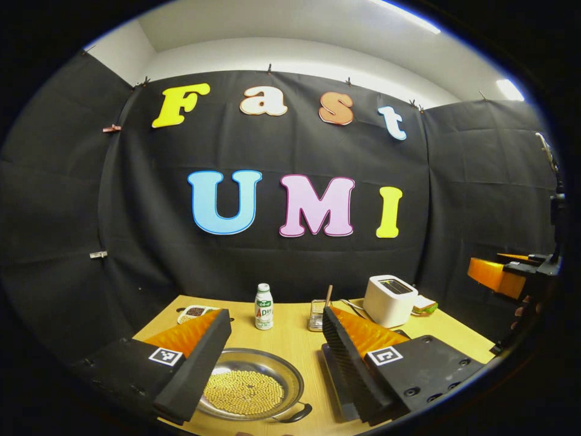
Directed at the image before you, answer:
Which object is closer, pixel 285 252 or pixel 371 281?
pixel 371 281

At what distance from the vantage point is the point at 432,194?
0.940 m

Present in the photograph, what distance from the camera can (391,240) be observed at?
0.944 metres

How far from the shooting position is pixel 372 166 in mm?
909

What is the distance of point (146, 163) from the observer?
2.350 feet

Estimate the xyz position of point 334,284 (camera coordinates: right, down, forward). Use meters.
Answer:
(0.224, 0.373, 0.899)

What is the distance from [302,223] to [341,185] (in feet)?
0.911

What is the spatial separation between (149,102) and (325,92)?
1.018 m

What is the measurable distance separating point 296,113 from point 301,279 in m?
0.931

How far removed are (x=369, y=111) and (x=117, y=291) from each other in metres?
1.776

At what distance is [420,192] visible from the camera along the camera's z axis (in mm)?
954

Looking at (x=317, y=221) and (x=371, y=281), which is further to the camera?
(x=317, y=221)

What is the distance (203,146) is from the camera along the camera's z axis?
777 mm

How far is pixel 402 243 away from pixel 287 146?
84.7cm

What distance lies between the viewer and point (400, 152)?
927 millimetres

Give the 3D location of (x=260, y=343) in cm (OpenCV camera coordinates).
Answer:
(-8.7, 46.0, 49.7)

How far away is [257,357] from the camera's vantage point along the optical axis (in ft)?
1.263

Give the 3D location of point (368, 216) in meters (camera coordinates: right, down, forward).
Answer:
(0.391, -0.010, 0.918)

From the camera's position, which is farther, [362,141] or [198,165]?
[362,141]

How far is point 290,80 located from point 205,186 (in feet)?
2.701

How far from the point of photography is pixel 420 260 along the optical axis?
98.2 cm
